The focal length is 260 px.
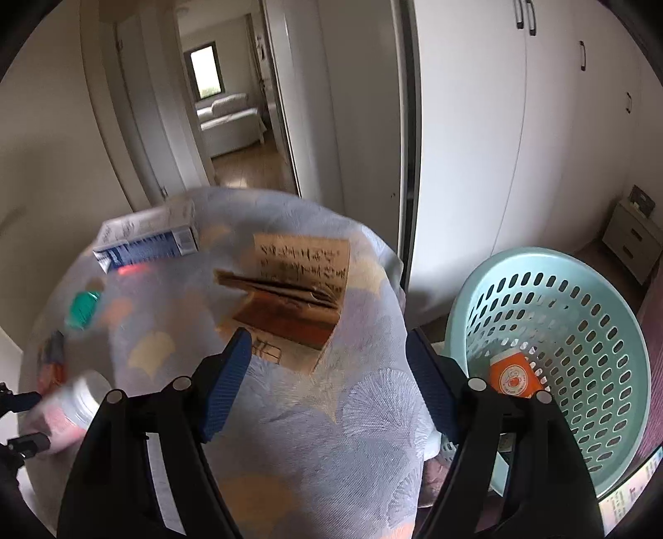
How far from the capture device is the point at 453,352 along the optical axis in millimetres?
159

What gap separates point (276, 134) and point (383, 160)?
2620 millimetres

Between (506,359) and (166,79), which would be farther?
(166,79)

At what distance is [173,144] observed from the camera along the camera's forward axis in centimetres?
170.8

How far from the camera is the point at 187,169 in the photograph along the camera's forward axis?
192.6 centimetres

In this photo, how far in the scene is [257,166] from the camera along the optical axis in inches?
106.88

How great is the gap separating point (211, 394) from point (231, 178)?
9.692 ft

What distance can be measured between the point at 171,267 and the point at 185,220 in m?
0.054

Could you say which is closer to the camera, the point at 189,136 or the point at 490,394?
the point at 490,394

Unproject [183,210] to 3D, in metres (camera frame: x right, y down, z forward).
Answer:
(-0.165, -0.067, 0.247)

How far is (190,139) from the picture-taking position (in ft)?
5.785

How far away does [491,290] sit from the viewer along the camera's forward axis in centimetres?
23.0

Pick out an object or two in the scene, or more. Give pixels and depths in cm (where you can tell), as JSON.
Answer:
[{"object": "pale green perforated basket", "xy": [580, 332]}, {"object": "orange carton", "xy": [514, 377], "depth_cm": 25.3}]

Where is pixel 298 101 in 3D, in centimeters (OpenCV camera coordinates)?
(-12.1, -62.8, 80.2)

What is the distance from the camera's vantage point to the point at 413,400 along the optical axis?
0.445 ft

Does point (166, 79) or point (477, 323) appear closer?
point (477, 323)

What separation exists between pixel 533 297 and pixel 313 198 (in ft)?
3.236

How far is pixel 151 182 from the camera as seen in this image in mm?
1830
